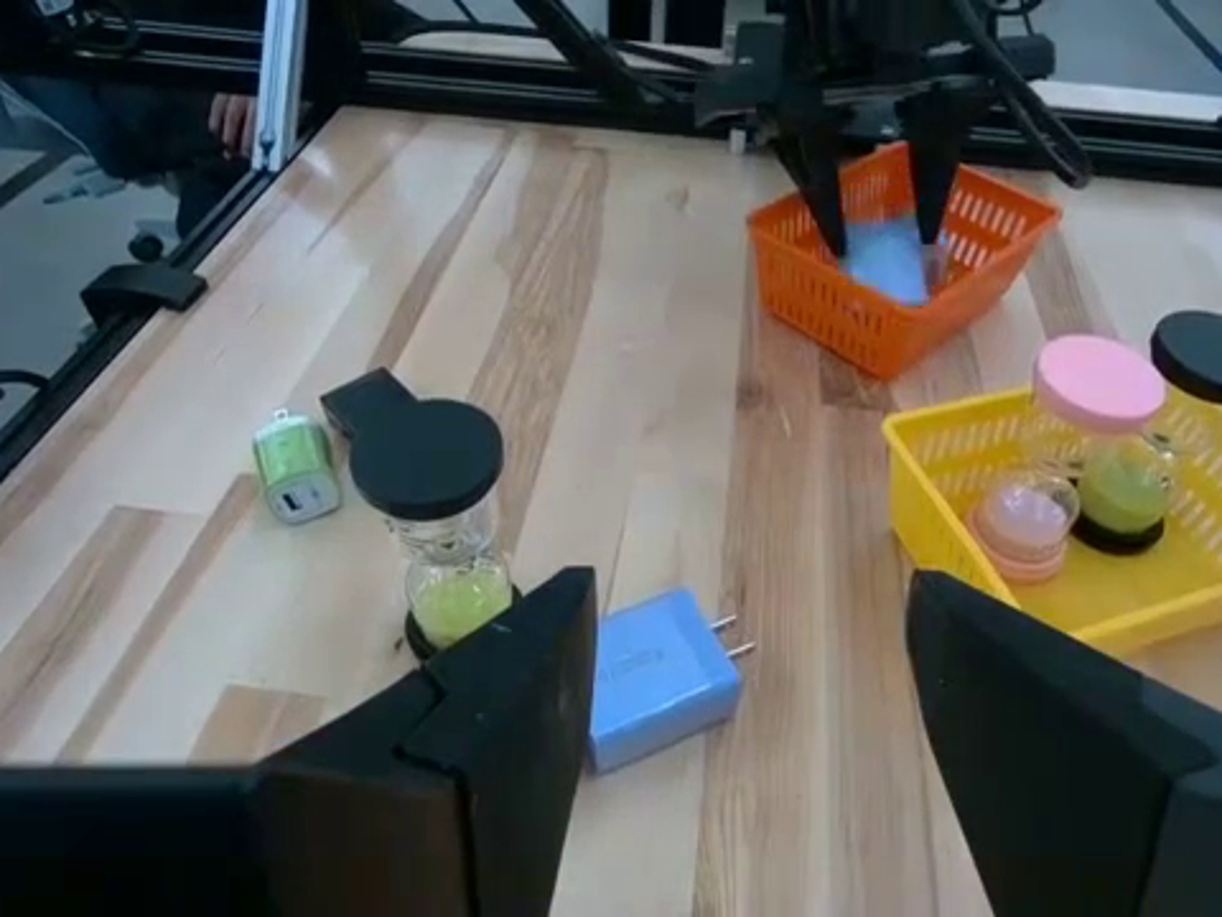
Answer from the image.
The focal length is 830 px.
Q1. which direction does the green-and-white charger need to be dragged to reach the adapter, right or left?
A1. right

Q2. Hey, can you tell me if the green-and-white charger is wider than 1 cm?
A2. yes

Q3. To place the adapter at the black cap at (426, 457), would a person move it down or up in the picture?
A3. down

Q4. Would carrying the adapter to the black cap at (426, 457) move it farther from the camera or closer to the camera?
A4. closer

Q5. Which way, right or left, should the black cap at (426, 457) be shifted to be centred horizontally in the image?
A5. right

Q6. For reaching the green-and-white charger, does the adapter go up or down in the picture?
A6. down

